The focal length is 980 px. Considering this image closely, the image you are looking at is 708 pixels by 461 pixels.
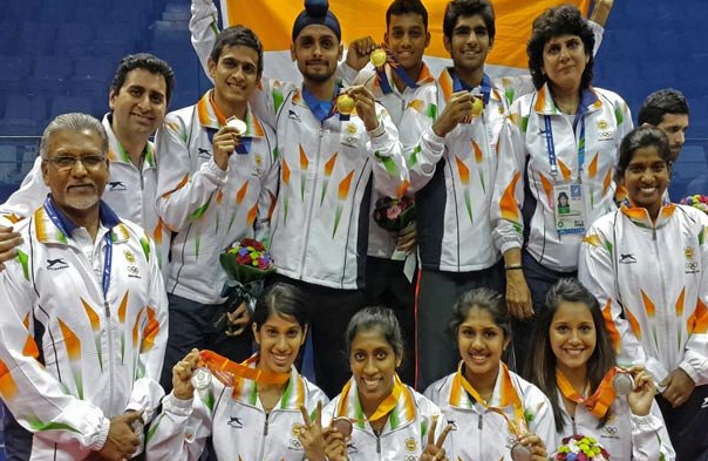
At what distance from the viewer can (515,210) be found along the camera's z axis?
4.22m

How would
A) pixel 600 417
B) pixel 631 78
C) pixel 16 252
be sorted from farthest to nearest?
pixel 631 78 → pixel 600 417 → pixel 16 252

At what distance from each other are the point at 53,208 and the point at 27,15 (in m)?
3.52

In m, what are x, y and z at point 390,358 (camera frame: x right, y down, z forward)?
(0.14, 0.49, 3.76)

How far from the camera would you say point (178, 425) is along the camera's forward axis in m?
3.46

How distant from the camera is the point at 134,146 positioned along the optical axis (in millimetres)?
4056

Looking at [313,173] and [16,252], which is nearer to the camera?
[16,252]

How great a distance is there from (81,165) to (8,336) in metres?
0.60

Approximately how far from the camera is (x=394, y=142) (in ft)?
13.5

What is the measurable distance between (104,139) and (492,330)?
5.41ft

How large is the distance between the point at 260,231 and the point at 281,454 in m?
1.05

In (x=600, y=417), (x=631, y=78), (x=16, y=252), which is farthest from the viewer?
(x=631, y=78)

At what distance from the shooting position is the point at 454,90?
170 inches

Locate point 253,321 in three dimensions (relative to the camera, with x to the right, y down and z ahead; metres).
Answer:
(-0.40, 0.37, 3.91)

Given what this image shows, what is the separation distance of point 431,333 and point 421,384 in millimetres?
241

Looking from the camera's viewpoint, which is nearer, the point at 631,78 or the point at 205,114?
the point at 205,114

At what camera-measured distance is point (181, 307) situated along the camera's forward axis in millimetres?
4143

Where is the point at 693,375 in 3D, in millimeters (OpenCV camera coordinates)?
(1357, 581, 3905)

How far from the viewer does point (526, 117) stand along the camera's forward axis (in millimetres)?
4307

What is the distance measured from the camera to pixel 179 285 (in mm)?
4178

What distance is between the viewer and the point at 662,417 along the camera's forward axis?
12.9ft

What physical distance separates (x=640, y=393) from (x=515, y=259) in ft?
2.63
